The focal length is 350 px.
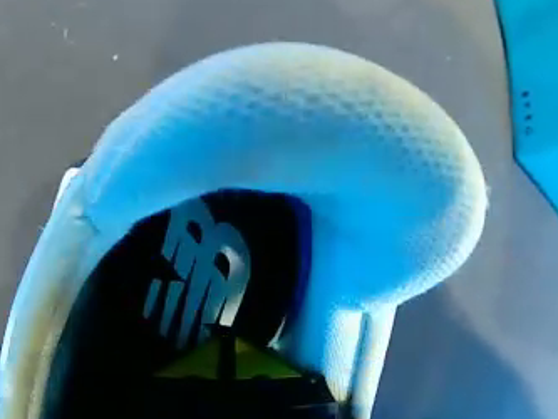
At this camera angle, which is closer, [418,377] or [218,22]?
[218,22]

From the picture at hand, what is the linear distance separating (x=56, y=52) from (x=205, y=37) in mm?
69

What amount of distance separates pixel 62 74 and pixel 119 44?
29mm

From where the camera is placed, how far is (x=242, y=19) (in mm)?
158

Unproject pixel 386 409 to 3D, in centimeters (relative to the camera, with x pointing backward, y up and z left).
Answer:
(-17.2, -11.2, -6.5)

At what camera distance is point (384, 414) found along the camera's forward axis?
0.171m

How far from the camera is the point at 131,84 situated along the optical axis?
131 millimetres

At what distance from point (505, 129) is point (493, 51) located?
0.089 m

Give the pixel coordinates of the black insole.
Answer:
(188, 270)

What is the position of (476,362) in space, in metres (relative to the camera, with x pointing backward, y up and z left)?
(-0.212, -0.109, -0.149)

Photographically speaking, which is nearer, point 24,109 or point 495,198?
point 24,109

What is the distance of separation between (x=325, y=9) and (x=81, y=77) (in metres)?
0.141

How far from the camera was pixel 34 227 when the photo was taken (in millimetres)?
110

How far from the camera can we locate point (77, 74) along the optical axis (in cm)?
12.2

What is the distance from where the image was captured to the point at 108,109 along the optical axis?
4.98 inches

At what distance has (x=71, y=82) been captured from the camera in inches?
4.73

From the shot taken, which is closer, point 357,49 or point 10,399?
point 10,399

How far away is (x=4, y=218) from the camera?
0.342ft
